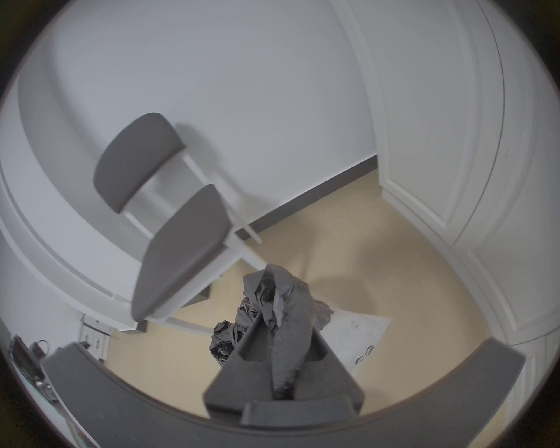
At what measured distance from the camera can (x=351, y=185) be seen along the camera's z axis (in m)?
0.806

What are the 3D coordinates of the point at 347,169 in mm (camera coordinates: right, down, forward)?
(375, -309, 769)

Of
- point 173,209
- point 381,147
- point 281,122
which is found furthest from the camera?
point 173,209

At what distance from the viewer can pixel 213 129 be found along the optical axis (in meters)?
0.505

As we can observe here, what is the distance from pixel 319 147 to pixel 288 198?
0.308 meters

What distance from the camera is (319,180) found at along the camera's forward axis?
30.83 inches

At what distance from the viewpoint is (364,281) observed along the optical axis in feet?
1.581

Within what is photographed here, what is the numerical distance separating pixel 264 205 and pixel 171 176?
477 mm

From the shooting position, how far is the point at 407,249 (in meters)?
0.463

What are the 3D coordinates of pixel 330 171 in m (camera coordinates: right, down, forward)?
(0.268, -0.289, 0.757)

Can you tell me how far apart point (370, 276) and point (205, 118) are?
0.855m

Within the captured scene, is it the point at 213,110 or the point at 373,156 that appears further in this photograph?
the point at 373,156

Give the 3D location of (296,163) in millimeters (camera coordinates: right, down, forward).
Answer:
(79, -296, 689)

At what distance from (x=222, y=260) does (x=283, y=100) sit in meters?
0.613

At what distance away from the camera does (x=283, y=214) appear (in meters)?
0.861

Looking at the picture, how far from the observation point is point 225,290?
0.739 m

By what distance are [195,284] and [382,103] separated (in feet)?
2.284

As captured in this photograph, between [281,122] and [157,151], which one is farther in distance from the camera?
[281,122]

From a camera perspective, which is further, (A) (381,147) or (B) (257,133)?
(B) (257,133)

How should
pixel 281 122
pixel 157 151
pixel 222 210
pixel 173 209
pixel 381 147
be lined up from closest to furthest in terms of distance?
pixel 222 210, pixel 157 151, pixel 381 147, pixel 281 122, pixel 173 209

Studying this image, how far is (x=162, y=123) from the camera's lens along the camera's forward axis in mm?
366

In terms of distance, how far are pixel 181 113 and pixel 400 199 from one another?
2.996 ft

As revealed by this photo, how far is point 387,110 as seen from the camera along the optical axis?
12.40 inches
